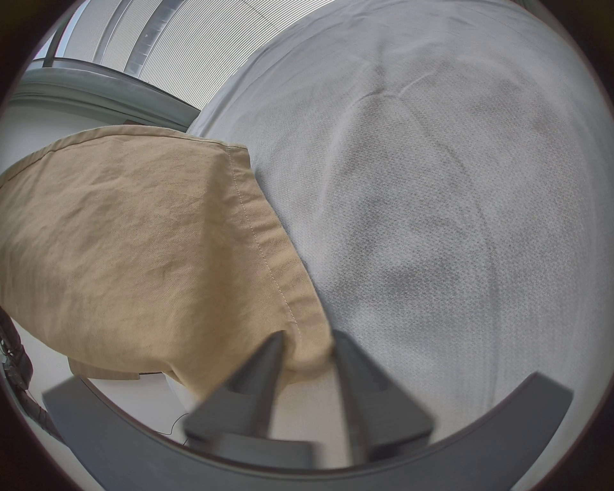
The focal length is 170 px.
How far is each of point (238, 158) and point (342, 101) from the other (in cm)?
10.4

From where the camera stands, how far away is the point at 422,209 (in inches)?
2.80

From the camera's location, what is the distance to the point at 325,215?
10.5cm

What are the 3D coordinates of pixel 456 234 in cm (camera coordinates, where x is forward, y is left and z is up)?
(6.0, -7.0, 0.5)

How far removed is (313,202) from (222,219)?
6.6 centimetres

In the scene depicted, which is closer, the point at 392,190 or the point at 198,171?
the point at 392,190

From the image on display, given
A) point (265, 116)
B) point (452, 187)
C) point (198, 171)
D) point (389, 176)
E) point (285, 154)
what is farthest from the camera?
point (265, 116)

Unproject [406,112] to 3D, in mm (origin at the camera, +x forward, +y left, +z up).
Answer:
(77, -64, 85)

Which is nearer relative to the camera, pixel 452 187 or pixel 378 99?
pixel 452 187

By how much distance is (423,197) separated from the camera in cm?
7.1

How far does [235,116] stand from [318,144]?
0.861ft

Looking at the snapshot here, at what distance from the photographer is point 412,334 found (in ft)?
0.216

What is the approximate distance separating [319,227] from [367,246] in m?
0.034

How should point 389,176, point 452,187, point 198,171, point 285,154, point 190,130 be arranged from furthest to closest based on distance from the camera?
point 190,130 → point 285,154 → point 198,171 → point 389,176 → point 452,187

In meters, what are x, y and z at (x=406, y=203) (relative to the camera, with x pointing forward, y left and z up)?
(0.076, -0.052, 0.022)

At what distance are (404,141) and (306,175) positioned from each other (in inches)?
2.79

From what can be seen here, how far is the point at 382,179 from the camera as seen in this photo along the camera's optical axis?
8.5 cm

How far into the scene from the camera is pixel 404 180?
7.8cm

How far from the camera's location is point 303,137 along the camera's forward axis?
0.423 ft

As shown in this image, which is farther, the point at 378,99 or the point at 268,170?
the point at 268,170

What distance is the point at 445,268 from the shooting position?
6.2cm

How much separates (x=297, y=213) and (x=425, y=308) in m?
0.099

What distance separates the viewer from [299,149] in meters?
0.130
